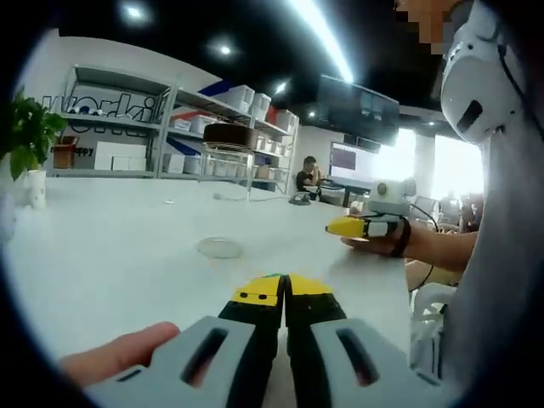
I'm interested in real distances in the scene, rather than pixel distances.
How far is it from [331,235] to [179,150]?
9.341ft

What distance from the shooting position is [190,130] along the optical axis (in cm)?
208.3

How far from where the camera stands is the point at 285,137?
13.461ft

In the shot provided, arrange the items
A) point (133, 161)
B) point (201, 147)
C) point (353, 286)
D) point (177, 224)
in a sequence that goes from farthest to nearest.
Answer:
1. point (201, 147)
2. point (133, 161)
3. point (177, 224)
4. point (353, 286)

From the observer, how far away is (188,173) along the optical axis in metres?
2.145

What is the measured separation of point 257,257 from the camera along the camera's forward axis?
240mm

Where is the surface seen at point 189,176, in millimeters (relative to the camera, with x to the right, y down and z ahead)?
(-1125, -306, 2106)

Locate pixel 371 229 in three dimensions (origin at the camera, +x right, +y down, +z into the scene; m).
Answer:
(0.136, 0.043, 0.234)

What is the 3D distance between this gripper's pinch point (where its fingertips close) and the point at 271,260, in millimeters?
118

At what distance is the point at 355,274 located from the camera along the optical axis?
217 mm

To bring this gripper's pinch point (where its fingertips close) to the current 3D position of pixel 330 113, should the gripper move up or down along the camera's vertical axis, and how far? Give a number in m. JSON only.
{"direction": "up", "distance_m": 0.556}

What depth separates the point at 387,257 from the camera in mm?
276

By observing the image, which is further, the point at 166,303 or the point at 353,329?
the point at 166,303

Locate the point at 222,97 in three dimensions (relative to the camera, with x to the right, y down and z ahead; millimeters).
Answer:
(-1041, -1935, 2877)

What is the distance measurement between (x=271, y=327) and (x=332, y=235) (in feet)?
1.159

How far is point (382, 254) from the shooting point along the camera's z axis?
0.291 m

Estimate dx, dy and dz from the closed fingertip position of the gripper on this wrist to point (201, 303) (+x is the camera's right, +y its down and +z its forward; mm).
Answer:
(-63, 39, 2)

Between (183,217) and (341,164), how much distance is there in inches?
37.27

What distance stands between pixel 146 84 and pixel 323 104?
215.6 cm

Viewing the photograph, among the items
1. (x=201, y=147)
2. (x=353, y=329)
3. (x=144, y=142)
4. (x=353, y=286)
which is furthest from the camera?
(x=201, y=147)

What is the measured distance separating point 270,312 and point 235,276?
0.406 ft

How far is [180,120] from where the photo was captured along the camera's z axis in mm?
1827

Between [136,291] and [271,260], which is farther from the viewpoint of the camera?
[271,260]

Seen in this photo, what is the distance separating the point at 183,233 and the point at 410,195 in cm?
41.7

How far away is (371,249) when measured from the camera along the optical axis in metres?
0.299

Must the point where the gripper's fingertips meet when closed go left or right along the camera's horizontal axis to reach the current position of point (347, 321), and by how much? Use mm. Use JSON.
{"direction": "right", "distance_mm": 31}

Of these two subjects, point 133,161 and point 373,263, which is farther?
point 133,161
